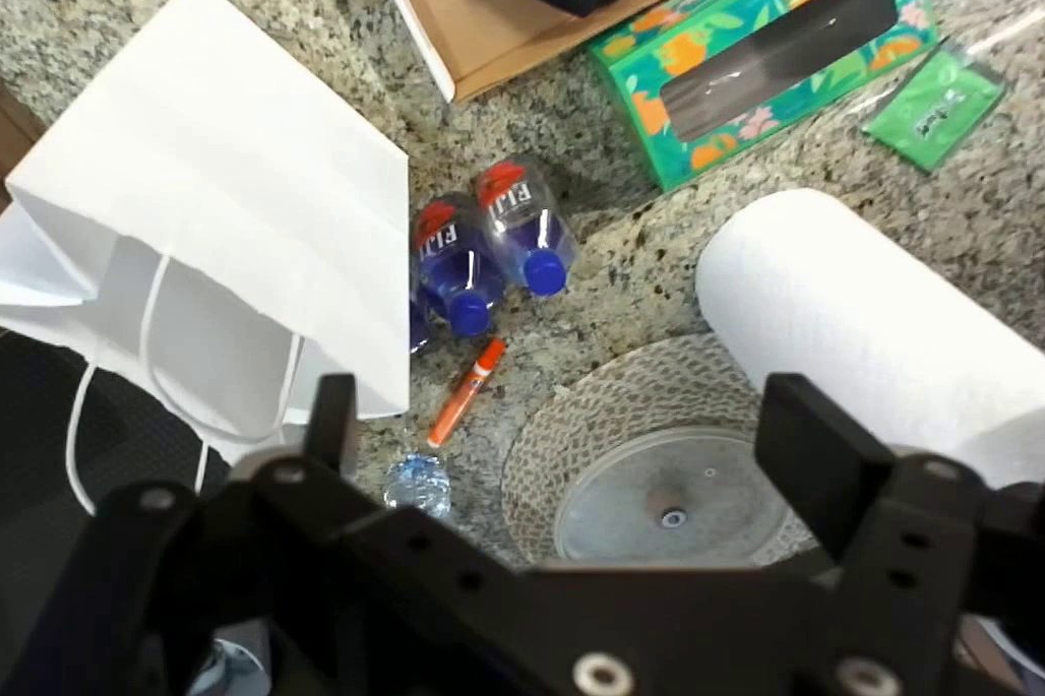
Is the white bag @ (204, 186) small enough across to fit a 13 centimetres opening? No
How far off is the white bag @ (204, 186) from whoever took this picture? 412 millimetres
